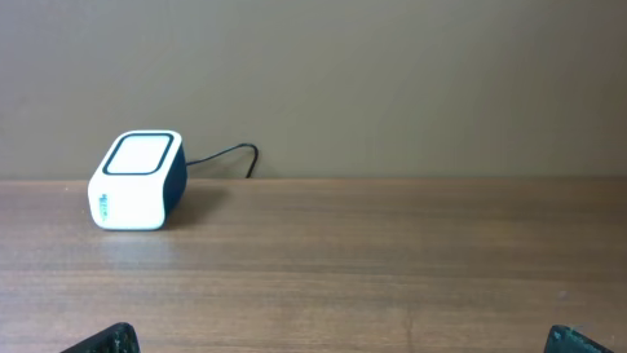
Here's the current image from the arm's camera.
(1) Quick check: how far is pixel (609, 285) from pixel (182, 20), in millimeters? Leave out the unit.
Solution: 592
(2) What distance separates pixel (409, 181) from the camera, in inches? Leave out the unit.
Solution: 24.4
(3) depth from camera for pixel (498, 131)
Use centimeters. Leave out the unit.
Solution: 60.5
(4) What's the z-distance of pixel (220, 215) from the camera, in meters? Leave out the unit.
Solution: 0.548
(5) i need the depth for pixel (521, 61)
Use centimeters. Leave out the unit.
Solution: 56.4
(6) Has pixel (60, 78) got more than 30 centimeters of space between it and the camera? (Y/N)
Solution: Y
